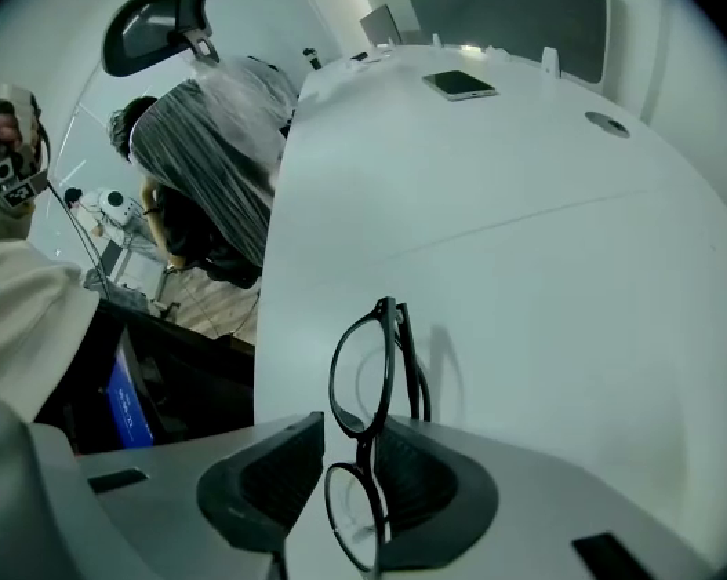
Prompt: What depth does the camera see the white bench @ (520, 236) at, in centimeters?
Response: 13.3 centimeters

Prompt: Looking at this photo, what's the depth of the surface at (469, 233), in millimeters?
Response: 148 millimeters

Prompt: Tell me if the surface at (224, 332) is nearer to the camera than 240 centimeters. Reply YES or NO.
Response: YES

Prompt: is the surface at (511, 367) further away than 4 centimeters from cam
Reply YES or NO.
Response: YES

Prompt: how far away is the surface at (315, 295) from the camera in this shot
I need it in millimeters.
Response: 170 millimeters

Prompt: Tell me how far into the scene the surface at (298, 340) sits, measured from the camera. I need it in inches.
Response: 6.1 inches

